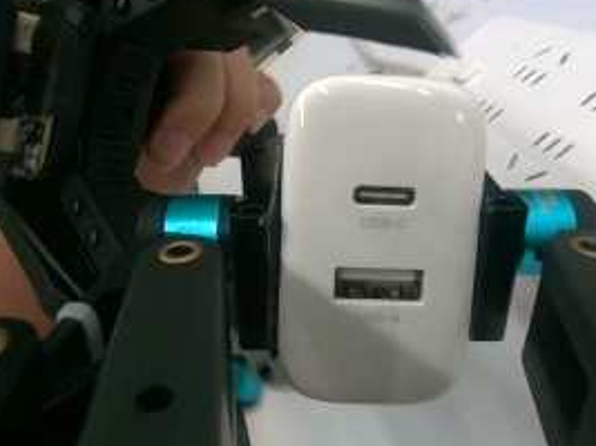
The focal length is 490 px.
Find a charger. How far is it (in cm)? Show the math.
Location: (385, 237)
Edge pixels: (376, 403), (386, 75)
Size in the image = sqrt((386 - 376)^2 + (403 - 75)^2) = 328 px
True size: about 5.8 cm
Depth = focal length * true size / size in the image = 490 * 5.8 / 328 = 8.7 cm
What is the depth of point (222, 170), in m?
0.428
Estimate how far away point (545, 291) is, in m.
0.077
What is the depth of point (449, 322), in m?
0.085
